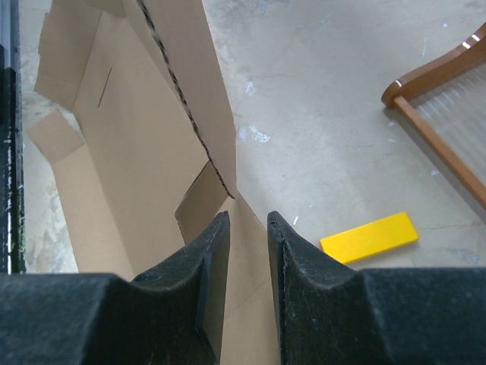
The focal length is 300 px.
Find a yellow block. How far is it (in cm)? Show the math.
Pixel: (383, 235)
Endpoints: (364, 225), (374, 254)
Apparent span = √((374 - 364)² + (254 - 225)²) = 31 px
True span ≈ 2.8 cm
Distance = focal length × true span / apparent span = 300 × 2.8 / 31 = 27.1 cm
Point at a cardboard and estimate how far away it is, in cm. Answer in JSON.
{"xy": [117, 197], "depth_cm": 35.3}
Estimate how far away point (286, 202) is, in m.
0.33
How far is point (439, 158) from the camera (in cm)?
31.1
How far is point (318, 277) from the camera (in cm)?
7.0
